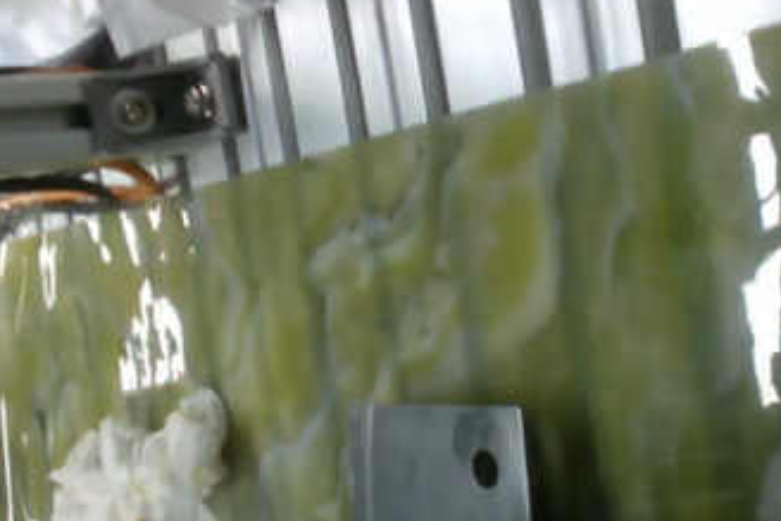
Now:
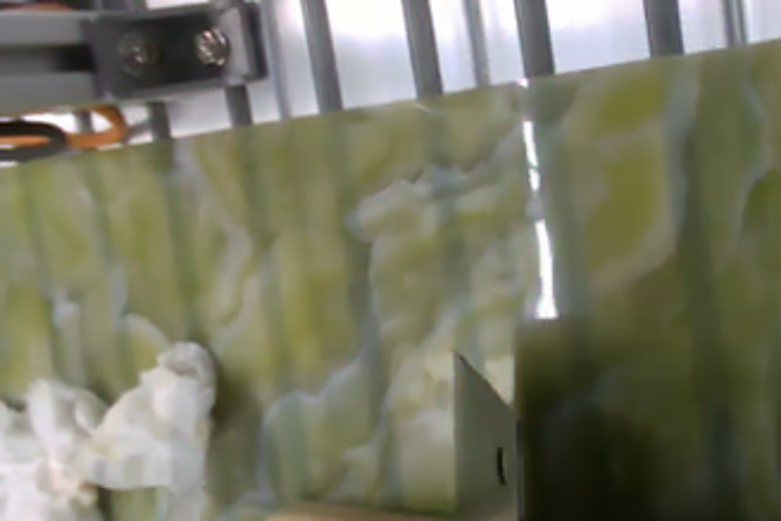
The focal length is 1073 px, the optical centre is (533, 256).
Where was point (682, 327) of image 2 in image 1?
[567, 393]
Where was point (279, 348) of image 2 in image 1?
[268, 398]
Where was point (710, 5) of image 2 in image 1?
[573, 35]
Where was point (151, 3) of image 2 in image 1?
[169, 59]
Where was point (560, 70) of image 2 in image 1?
[454, 111]
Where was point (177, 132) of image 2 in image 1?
[194, 184]
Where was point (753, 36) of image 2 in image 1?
[611, 66]
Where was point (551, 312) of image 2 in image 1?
[460, 372]
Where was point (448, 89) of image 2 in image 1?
[373, 134]
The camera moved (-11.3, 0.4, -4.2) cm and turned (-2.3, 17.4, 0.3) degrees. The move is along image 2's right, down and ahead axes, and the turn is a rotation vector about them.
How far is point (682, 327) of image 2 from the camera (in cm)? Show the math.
Same point in image 1: (567, 393)
Lens distortion: small
Corrected for the turn = (567, 393) rotated by (2.3, -17.4, -0.3) degrees = (235, 354)
Shift in x = 235 - 682 = -447 px
Pixels from centre = 235 - 533 = -298 px
Depth = (focal length * move right - pixels from centre * move ahead) / shift = (1073 * (-11.3) - (-298) * (-4.2)) / (-447) = (-12124.9 - 1251.6) / (-447) = -13376.5 / (-447) = 29.9 cm
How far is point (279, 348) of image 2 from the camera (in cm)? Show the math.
Same point in image 1: (268, 398)
Lens distortion: small
Corrected for the turn = (268, 398) rotated by (2.3, -17.4, -0.3) degrees = (-115, 373)
Shift in x = -115 - 279 = -394 px
Pixels from centre = -115 - 533 = -648 px
Depth = (focal length * move right - pixels from centre * move ahead) / shift = (1073 * (-11.3) - (-648) * (-4.2)) / (-394) = (-12124.9 - 2721.6) / (-394) = -14846.5 / (-394) = 37.7 cm
